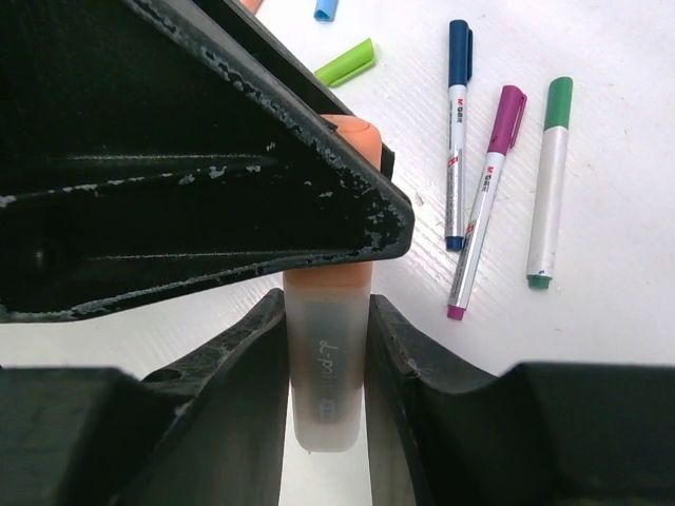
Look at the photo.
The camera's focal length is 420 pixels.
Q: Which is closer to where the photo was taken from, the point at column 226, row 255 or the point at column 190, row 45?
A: point at column 190, row 45
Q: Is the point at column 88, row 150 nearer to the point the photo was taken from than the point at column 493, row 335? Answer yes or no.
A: Yes.
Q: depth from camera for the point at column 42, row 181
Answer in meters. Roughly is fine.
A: 0.07
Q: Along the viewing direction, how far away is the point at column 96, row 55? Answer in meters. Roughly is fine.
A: 0.06
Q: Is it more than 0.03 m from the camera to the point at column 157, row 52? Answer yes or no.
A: Yes.
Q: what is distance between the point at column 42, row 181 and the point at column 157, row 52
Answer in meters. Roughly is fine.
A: 0.03
